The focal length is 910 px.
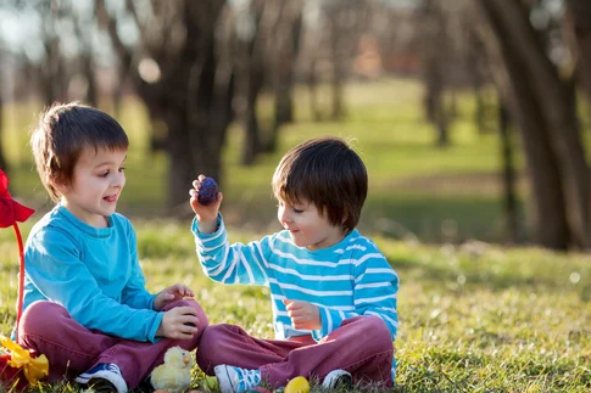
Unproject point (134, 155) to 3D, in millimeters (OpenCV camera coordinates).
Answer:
(-5490, -1414, 30984)

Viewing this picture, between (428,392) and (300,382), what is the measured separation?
0.58 m

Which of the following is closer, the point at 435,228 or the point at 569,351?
the point at 569,351

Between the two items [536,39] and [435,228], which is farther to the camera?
[435,228]

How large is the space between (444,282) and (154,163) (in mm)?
22082

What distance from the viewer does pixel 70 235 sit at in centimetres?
345

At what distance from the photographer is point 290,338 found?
3.72 m

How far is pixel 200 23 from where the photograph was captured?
1271 cm

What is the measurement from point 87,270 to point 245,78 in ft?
42.5

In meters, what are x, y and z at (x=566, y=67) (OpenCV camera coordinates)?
(4.07, -1.94, 13.63)

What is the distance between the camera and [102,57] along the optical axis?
22490mm

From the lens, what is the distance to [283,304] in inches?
147

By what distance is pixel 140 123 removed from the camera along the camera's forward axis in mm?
40390

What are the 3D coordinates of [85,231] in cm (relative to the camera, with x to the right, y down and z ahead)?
(-81, 14, 349)

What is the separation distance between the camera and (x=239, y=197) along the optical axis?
62.1 feet

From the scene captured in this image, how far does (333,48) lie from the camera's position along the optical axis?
3247 centimetres

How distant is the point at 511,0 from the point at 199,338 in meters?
8.33

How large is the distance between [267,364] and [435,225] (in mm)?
14184

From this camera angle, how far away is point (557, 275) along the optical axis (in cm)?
755

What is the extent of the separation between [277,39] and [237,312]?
40.8 feet

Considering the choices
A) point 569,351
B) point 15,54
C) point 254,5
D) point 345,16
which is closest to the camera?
point 569,351

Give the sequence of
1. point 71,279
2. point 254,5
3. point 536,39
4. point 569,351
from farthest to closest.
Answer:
point 254,5 > point 536,39 > point 569,351 > point 71,279
